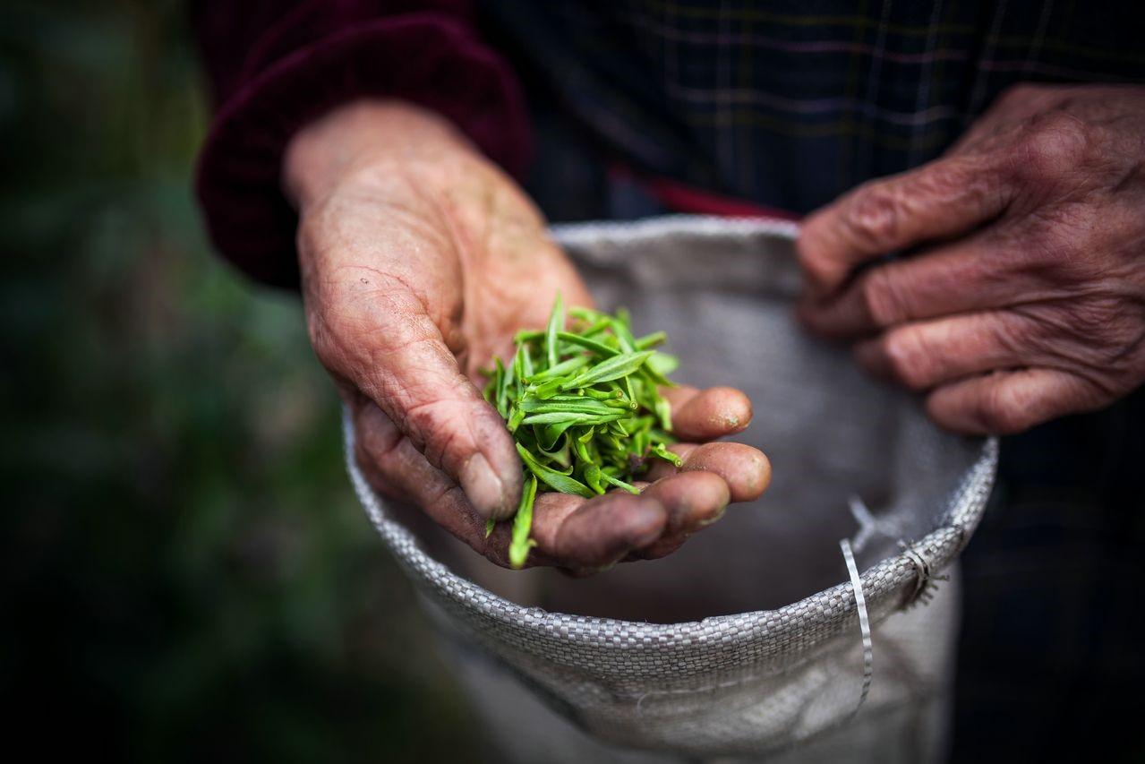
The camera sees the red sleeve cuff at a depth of 0.413 m.
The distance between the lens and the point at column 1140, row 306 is 0.347 m.
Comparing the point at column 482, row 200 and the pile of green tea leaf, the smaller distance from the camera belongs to the pile of green tea leaf.
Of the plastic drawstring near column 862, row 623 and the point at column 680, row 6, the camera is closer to the plastic drawstring near column 862, row 623.
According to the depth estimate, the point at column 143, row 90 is 0.591 m from the camera.
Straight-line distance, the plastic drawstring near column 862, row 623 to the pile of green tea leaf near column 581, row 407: 0.107 m.
